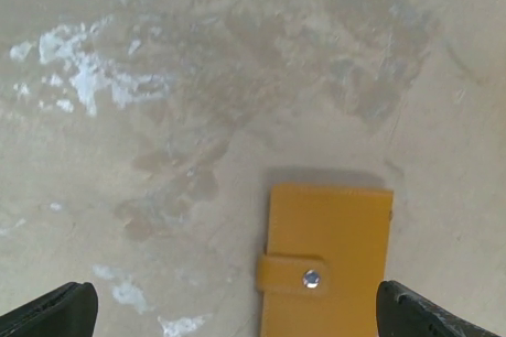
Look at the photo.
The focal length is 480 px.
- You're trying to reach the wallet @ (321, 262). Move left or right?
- Right
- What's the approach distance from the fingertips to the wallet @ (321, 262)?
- Approx. 8.0 centimeters
